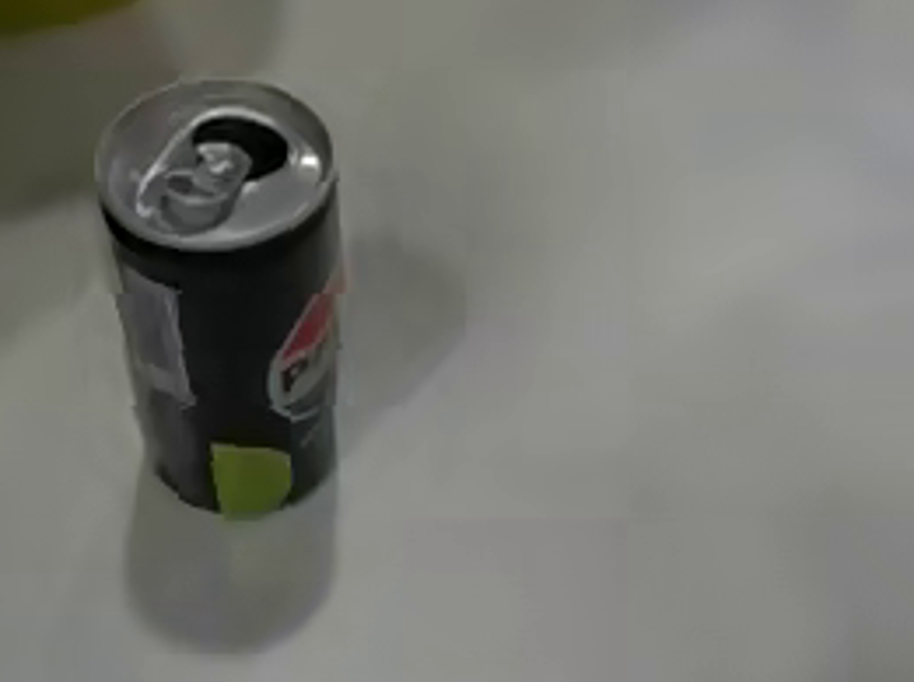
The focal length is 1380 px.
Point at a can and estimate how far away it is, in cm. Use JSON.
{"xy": [225, 232], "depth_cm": 28.6}
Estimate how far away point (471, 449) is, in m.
0.382
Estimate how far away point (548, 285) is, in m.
0.417
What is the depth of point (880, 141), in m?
0.452
